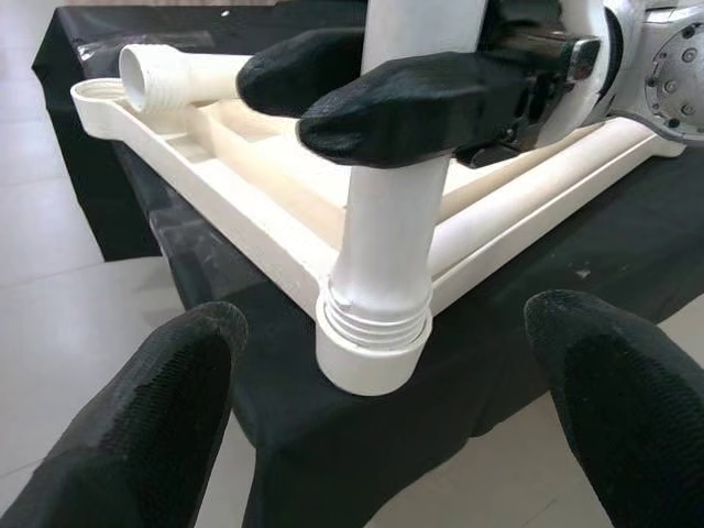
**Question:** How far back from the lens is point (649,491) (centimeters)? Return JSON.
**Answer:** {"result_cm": 6.4}

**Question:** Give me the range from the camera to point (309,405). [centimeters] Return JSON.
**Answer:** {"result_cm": 21.3}

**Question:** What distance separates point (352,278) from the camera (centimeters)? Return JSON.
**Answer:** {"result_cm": 19.3}

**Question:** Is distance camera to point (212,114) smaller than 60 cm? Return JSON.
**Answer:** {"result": true}

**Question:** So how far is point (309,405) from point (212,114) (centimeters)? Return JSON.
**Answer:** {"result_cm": 28.2}

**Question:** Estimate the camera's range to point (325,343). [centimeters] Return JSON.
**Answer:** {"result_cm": 21.1}

